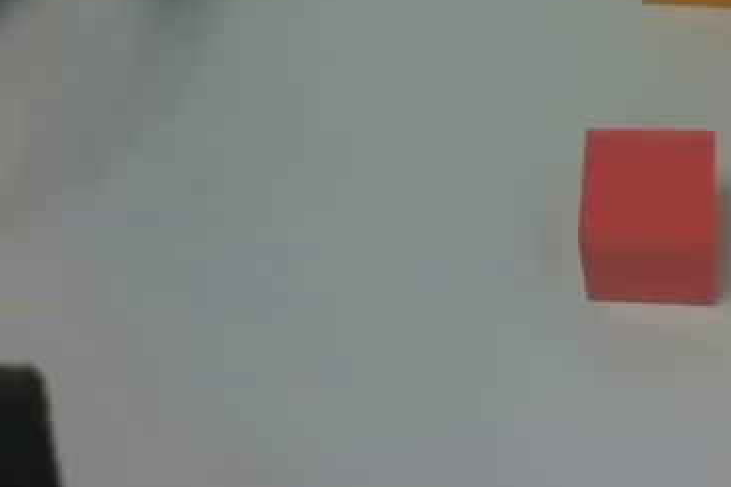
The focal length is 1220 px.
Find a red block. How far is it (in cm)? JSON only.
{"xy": [647, 218], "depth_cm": 36.4}
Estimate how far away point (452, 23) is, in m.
0.47
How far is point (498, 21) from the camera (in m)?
0.47
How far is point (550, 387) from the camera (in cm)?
37.6
